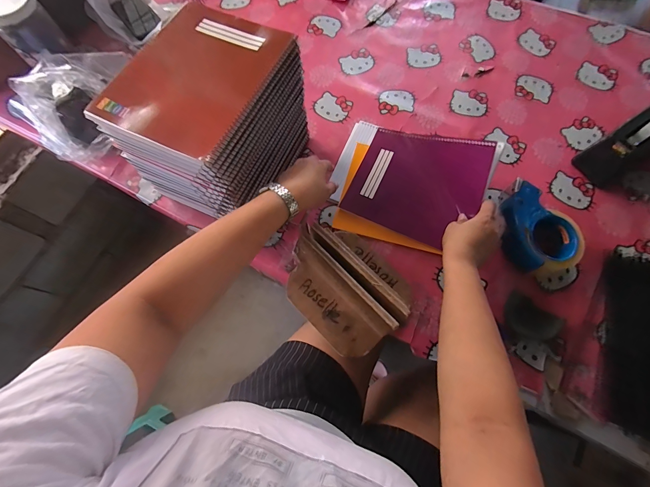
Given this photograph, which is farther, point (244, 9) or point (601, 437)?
point (244, 9)

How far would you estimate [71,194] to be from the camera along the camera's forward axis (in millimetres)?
1048

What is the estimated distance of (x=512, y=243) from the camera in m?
0.556

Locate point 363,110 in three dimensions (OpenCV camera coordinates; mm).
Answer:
(85, -295, 698)

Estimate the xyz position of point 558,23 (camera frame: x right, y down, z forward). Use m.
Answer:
(0.556, -0.524, 0.751)

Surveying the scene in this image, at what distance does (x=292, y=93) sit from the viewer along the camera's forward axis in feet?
1.724

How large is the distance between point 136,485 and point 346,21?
3.080ft

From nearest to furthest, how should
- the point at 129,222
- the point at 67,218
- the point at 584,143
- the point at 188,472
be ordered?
1. the point at 188,472
2. the point at 584,143
3. the point at 67,218
4. the point at 129,222

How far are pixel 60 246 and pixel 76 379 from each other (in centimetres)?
108.5

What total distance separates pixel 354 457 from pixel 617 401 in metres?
0.459

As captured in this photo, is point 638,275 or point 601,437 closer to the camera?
point 601,437

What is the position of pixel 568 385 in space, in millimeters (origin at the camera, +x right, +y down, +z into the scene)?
(383, 224, 496)

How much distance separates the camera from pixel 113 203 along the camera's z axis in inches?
44.38

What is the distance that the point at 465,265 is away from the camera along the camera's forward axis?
0.456 metres

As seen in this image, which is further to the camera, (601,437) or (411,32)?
(411,32)

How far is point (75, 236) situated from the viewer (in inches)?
42.37

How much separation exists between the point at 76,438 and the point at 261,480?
128mm

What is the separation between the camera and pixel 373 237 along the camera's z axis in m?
0.590

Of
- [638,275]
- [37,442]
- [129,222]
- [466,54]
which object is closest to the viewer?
[37,442]

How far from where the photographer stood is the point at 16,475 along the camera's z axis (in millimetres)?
167

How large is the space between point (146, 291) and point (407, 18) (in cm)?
85.5

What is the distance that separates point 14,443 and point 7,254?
108.5 centimetres

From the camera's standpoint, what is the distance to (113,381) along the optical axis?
0.242 meters
